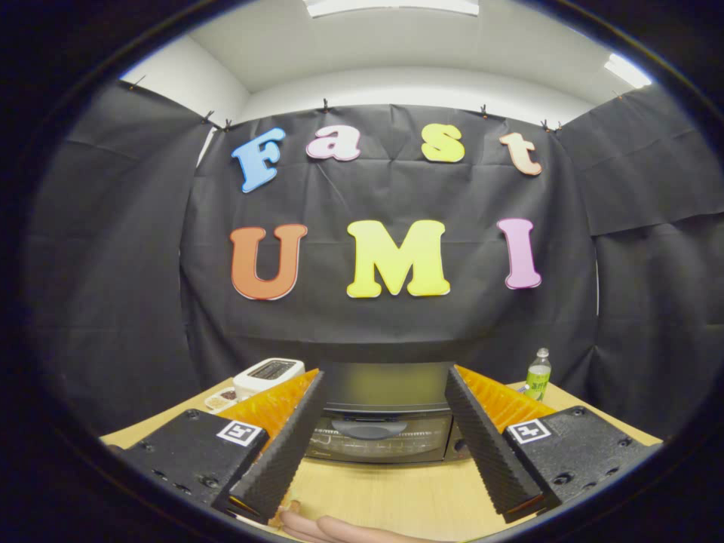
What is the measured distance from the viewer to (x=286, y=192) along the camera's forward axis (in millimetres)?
932

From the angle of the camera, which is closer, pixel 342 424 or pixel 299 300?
pixel 342 424

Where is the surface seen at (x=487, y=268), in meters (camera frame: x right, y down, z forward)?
(0.446, -0.012, 0.786)

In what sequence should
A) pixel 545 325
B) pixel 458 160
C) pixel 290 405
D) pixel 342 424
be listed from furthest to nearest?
pixel 458 160 > pixel 545 325 > pixel 342 424 > pixel 290 405

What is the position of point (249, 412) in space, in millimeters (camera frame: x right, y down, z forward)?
(-55, 74, 84)

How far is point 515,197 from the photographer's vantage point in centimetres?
83.1

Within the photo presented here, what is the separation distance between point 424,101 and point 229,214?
1.237 meters

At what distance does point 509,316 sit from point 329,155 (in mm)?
1050

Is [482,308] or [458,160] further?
[458,160]

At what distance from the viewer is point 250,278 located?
85.2 centimetres

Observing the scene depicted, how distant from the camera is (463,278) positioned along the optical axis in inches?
31.42

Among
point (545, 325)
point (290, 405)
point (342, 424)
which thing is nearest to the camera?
point (290, 405)

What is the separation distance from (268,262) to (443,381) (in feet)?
2.443

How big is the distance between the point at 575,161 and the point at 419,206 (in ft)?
3.253

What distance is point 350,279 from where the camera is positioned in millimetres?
838

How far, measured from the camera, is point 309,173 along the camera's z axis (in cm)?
93.9

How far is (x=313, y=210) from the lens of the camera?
908 mm

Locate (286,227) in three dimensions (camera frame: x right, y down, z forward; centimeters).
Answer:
(-29.3, -19.5, 89.7)

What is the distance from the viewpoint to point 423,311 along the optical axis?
30.90 inches

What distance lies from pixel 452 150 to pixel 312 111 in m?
0.802

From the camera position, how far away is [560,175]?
0.795 m

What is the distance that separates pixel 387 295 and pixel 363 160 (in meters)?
0.656

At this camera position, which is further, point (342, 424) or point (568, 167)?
point (568, 167)
